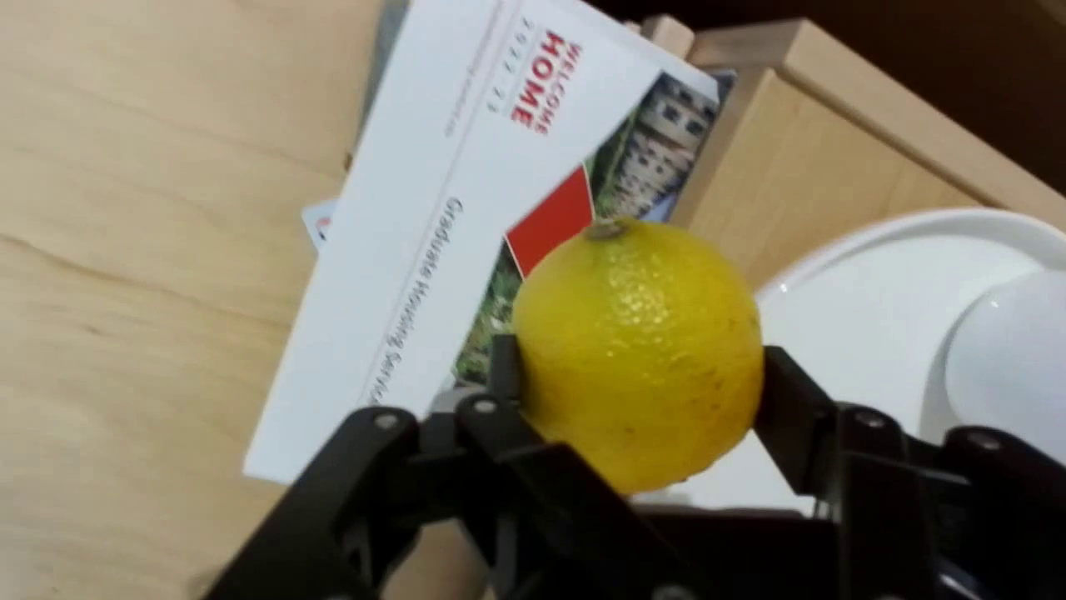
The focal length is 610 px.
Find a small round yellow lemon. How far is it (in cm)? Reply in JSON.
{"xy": [636, 358], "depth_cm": 13.9}
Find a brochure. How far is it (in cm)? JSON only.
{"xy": [470, 179], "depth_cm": 23.5}
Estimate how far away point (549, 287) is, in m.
0.15
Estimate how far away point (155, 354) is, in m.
0.23
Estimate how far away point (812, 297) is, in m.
0.25
